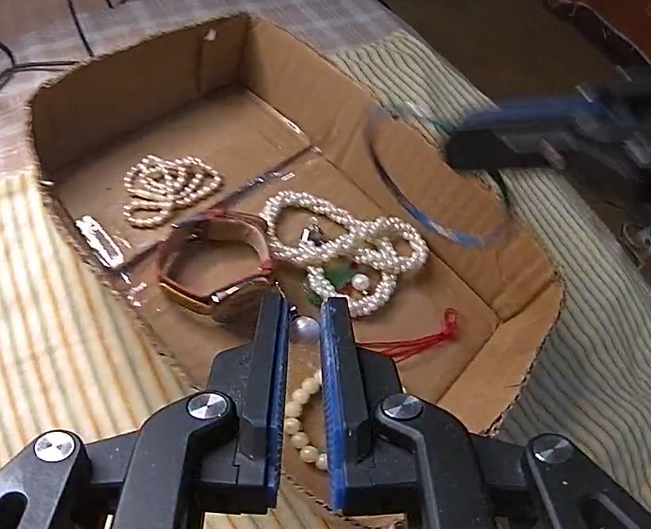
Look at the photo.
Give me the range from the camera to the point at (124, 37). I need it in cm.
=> roughly 33.1 centimeters
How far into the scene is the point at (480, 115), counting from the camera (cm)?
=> roughly 14.5 centimeters
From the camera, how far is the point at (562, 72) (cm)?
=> roughly 114.3 centimeters
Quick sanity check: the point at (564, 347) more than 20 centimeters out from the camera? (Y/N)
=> Y
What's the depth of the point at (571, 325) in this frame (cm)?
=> roughly 30.1 centimeters
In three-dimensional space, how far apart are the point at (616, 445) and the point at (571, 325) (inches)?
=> roughly 3.5 inches
